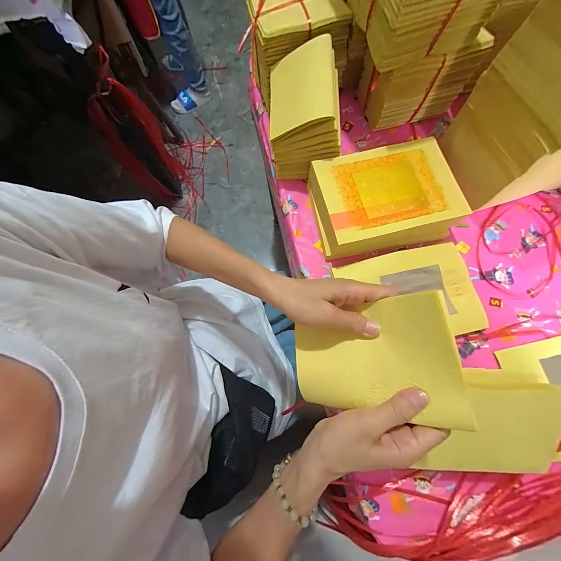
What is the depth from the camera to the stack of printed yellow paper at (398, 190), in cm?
44.7
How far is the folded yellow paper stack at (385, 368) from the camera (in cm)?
25.2
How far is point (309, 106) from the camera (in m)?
0.399
